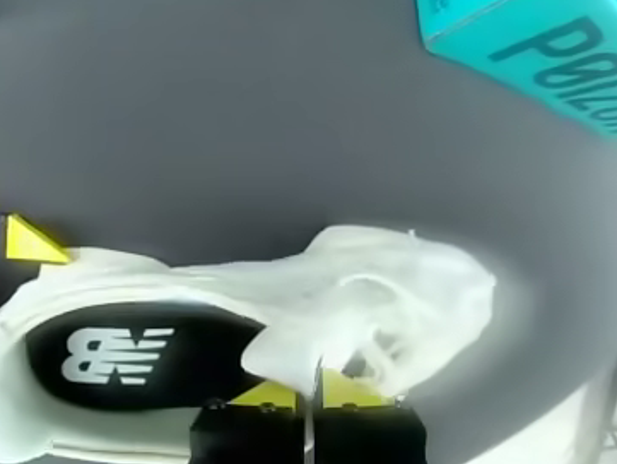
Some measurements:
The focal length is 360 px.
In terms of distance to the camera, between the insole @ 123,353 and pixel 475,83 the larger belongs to pixel 475,83.
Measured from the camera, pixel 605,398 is 46.7 centimeters away.
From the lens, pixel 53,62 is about 16.3 centimeters away.
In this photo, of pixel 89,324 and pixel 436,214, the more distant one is pixel 436,214.
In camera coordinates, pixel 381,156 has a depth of 24.5 centimeters.
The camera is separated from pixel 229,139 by 20.7 centimeters.
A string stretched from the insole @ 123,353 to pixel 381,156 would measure 20.3 centimeters.
